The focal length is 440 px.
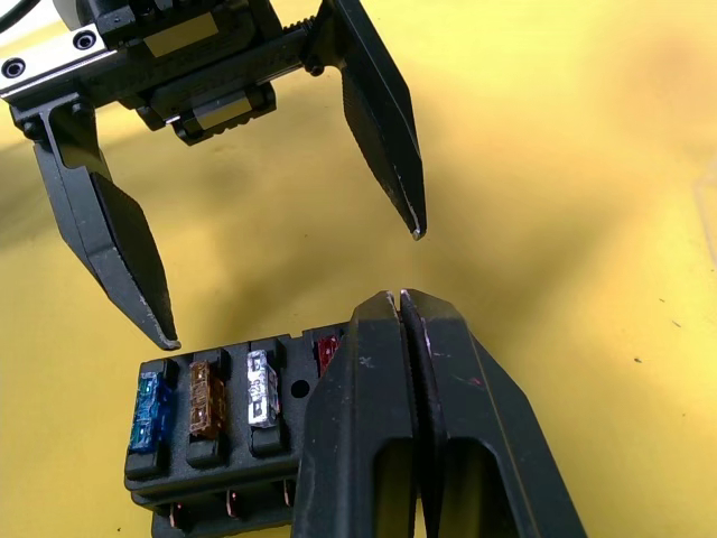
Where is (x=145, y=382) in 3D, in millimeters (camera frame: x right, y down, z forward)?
(-55, 30, 114)

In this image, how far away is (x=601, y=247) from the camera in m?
0.157

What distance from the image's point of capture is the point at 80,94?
0.407 ft

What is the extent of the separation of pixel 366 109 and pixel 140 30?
0.211 ft

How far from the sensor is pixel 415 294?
3.84 inches

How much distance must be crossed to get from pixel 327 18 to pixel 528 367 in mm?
121

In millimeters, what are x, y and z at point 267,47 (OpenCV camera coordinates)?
(-28, -69, 137)

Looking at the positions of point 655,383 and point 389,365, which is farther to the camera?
point 655,383

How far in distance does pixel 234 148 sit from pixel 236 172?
0.057 feet

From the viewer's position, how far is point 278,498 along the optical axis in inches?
4.52

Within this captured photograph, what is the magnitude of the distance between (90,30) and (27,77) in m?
0.021

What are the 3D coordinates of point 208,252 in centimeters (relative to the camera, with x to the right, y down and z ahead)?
(-6.0, -0.6, 18.0)

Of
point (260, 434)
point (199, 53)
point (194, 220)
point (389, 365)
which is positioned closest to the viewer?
point (389, 365)

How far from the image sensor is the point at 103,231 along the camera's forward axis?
0.364ft

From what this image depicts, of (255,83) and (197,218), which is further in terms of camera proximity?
(197,218)

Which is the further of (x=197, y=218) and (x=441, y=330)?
(x=197, y=218)

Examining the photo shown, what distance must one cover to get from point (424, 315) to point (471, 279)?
0.267ft

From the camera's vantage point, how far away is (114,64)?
123mm

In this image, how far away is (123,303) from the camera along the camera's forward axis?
11.0 centimetres

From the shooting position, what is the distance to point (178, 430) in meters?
0.110

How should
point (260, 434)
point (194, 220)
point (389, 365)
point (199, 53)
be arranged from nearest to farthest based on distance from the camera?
point (389, 365) → point (260, 434) → point (199, 53) → point (194, 220)

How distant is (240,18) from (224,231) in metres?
0.085

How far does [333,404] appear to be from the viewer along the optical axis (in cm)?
6.4
